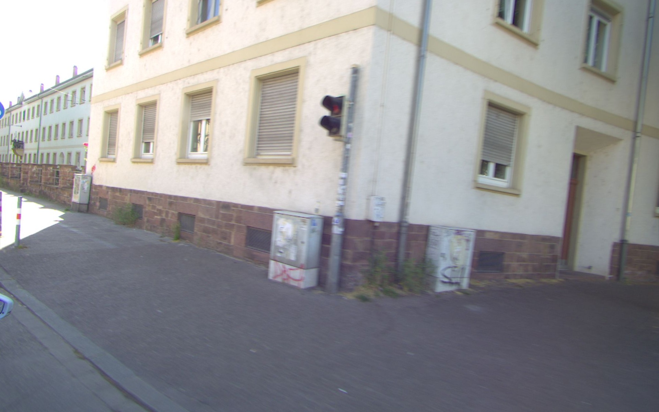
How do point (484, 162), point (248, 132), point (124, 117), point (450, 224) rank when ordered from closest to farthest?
point (450, 224) < point (248, 132) < point (484, 162) < point (124, 117)

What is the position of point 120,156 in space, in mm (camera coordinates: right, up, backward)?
(-6625, 1770, -10646)

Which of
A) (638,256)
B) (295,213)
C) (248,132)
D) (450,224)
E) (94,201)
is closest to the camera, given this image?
(295,213)

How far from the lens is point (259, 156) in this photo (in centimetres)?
668

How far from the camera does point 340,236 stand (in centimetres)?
499

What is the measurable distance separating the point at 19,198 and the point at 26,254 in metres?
14.0

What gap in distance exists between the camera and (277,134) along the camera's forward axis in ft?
21.0

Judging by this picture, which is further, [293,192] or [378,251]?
[293,192]

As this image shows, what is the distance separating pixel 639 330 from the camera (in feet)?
16.7

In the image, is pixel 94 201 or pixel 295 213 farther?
pixel 94 201

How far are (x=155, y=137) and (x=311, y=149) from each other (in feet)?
18.7

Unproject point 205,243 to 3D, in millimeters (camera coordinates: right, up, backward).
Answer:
(-2747, -605, -7427)

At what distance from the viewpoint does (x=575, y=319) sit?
5.19m

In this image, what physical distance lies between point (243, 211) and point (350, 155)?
2692mm

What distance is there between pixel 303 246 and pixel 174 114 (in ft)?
18.9

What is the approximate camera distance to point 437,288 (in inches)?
222

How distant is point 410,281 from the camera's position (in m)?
5.30

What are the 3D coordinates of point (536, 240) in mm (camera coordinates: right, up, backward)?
(4519, -537, -7431)

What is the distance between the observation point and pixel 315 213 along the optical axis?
5444 mm

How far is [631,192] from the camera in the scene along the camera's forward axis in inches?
340

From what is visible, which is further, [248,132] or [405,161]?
[248,132]

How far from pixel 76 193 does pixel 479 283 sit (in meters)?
13.4

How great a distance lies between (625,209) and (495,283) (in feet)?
16.6
